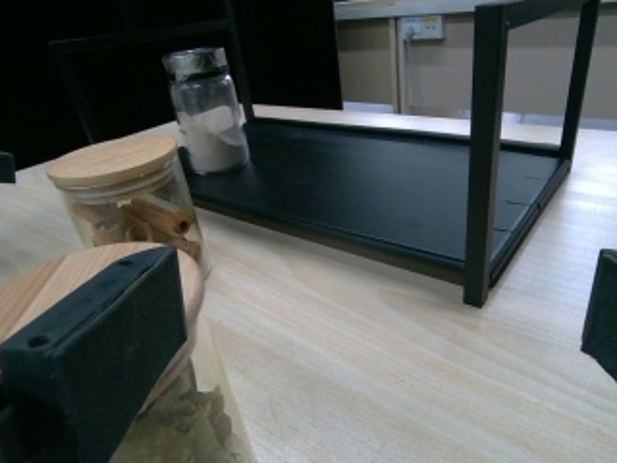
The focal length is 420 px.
distance camera the point at (x=567, y=251) Answer: The depth is 16.8 centimetres.
The point at (x=463, y=398) vs the point at (x=99, y=180): is the first one farther from the camera? Answer: No.
Is the point at (x=249, y=325) more distant from the camera than 6.6 centimetres? Answer: Yes.
Kindly provide the distance between the point at (x=344, y=340) and the point at (x=463, y=398). Answer: Estimated: 4.4 centimetres.
How far off is the point at (x=369, y=47) from whoever took this picture? Answer: It's roughly 149.7 centimetres from the lens.
Length of the straight line joining the point at (x=114, y=155) and the point at (x=369, y=47)? Answer: My estimate is 150.5 centimetres.
